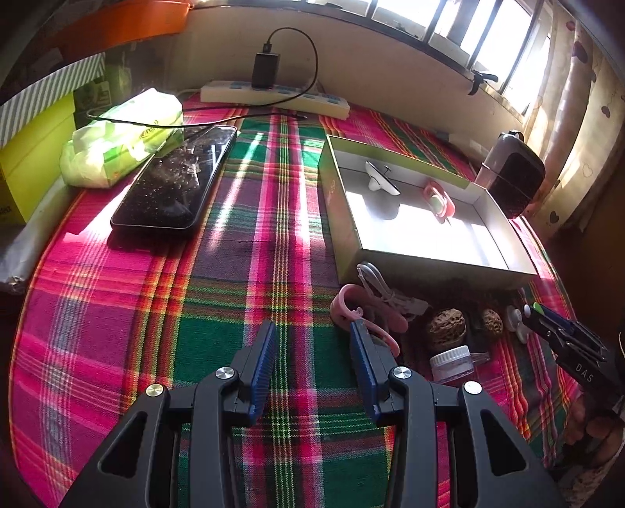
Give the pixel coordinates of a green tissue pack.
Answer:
(121, 141)

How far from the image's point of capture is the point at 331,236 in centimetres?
17.6

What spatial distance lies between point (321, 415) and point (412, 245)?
0.511 feet

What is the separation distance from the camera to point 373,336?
12.2 centimetres

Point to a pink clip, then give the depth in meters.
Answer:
[440,199], 0.233 meters

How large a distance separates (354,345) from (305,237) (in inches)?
3.64

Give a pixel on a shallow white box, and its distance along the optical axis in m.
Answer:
(441, 262), 0.145 m

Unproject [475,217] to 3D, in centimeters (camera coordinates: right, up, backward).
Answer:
(22.5, 6.6, -27.1)

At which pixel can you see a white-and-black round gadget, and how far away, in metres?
(381, 178), 0.213 metres

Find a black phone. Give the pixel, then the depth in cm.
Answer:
(176, 182), 16.3 cm

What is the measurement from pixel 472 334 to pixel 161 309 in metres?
0.20

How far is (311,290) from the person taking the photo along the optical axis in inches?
5.90

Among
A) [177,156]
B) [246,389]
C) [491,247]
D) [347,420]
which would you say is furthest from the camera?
[491,247]

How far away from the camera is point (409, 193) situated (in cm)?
24.9

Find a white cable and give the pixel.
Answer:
(375,281)

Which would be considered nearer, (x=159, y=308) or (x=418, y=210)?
(x=159, y=308)

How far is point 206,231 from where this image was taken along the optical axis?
0.16 metres

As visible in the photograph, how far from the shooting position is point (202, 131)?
0.21 metres

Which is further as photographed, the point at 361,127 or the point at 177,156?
the point at 361,127

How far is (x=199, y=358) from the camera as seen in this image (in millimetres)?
110

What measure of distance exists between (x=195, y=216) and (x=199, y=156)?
81 mm

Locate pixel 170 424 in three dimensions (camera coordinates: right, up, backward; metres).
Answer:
(-0.047, -0.053, -0.057)

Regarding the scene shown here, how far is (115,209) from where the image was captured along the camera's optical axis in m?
0.15
